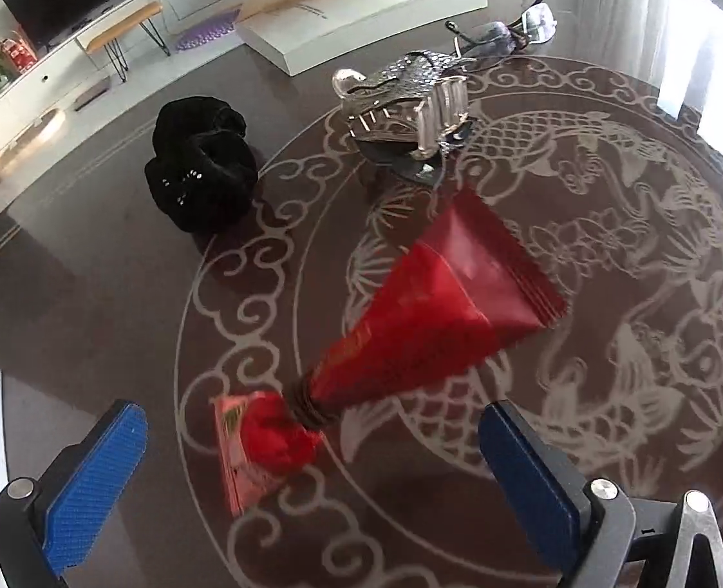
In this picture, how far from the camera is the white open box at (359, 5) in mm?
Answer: I'd say 259 mm.
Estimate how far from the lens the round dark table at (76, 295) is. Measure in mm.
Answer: Roughly 188 mm.
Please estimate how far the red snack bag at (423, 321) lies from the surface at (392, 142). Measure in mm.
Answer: ~102 mm
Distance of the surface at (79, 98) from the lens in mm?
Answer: Roughly 1763 mm from the viewpoint.
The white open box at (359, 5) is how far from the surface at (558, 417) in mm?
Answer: Approximately 312 mm.
